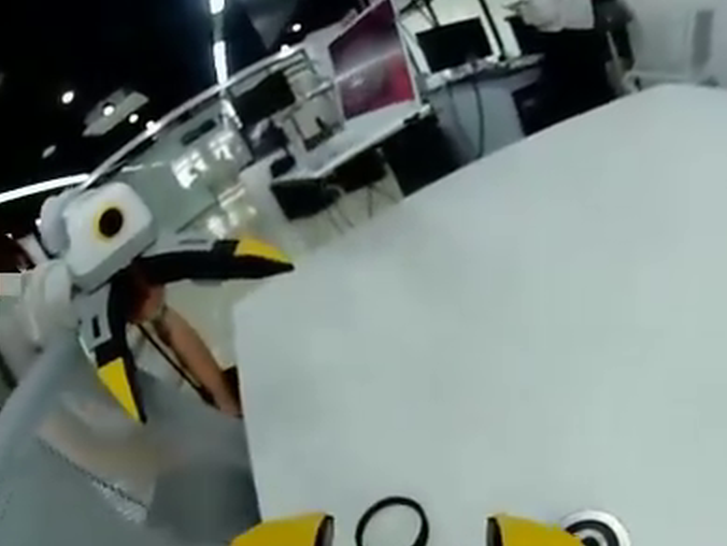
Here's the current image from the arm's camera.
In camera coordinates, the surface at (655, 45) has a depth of 150.6 centimetres.
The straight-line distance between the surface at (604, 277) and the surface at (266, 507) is 32.0 centimetres.
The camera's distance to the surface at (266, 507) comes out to 24.1 centimetres.
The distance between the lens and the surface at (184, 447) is 27.9 centimetres.
